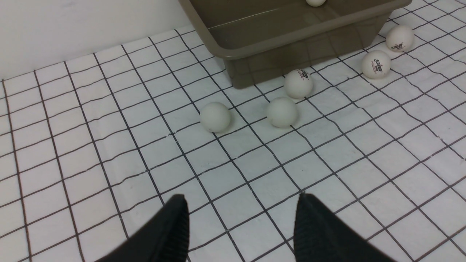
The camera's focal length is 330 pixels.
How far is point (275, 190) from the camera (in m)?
0.38
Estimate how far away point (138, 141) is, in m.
0.44
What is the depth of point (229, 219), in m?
0.36
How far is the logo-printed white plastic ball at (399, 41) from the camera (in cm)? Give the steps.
Physical size ≈ 3.9 cm
Opposite edges: (399, 25), (399, 51)
Size in pixels = 51 - 25 = 26 px
Depth = focal length · physical size / size in pixels = 330 · 3.9 / 26 = 49.5 cm
